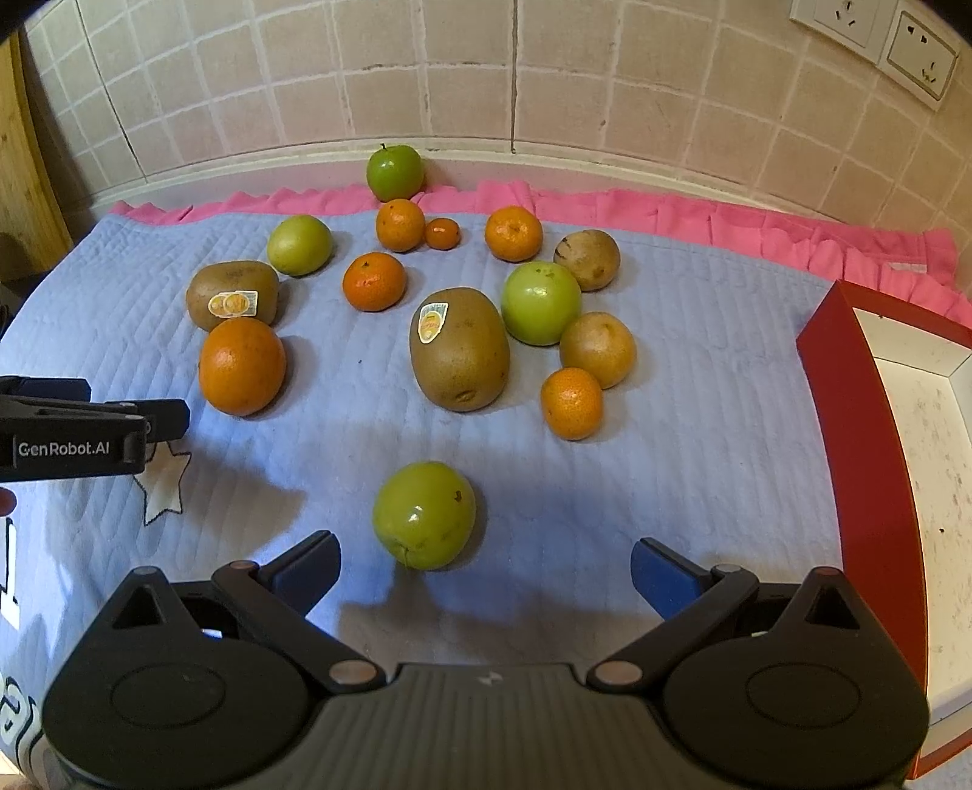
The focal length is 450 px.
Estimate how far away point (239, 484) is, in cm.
22.8
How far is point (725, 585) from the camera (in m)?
0.08
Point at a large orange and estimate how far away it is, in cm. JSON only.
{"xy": [241, 358], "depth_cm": 22.1}
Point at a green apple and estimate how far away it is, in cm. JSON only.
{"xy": [423, 514], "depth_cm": 18.7}
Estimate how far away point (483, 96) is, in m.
0.30
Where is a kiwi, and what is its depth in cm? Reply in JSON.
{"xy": [460, 352], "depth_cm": 21.9}
